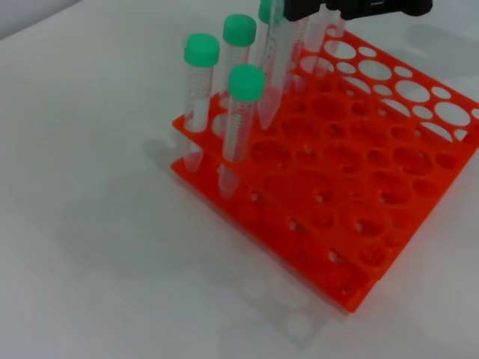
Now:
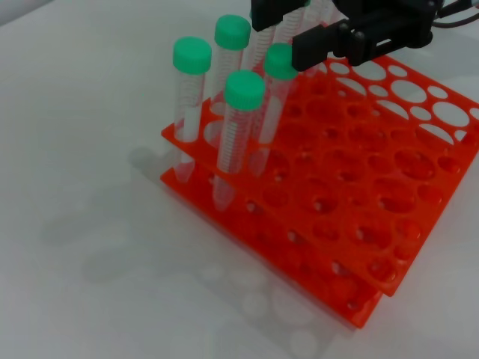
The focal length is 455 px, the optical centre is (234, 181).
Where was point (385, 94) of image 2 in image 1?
[389, 93]
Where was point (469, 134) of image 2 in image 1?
[469, 134]
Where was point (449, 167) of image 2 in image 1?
[446, 164]
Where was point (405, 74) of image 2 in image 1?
[410, 75]
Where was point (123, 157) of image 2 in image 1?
[136, 146]
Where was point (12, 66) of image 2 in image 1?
[37, 60]
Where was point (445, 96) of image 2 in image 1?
[448, 96]
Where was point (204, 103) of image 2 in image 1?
[213, 97]
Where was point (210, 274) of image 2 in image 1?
[213, 257]
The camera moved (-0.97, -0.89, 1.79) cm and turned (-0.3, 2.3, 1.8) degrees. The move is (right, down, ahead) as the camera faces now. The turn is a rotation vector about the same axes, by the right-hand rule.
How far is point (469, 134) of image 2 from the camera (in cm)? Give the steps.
Match in image 1: (469, 134)
Lens distortion: small
Corrected for the turn = (469, 134) rotated by (0.3, -2.3, -1.8) degrees = (445, 126)
Parallax in x = 445 - 469 = -24 px
Pixels from centre = 445 - 234 = 211 px
Depth = (focal length * move right - pixels from centre * move ahead) / parallax = (455 * (-0.97) - 211 * 1.79) / (-24) = (-441.35 - 377.69) / (-24) = -819.04 / (-24) = 34.1 cm
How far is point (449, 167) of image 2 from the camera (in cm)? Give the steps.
Match in image 1: (446, 164)
Lens distortion: small
Corrected for the turn = (446, 164) rotated by (0.3, -2.3, -1.8) degrees = (424, 156)
Parallax in x = 424 - 449 = -25 px
Pixels from centre = 424 - 234 = 190 px
Depth = (focal length * move right - pixels from centre * move ahead) / parallax = (455 * (-0.97) - 190 * 1.79) / (-25) = (-441.35 - 340.1) / (-25) = -781.45 / (-25) = 31.3 cm
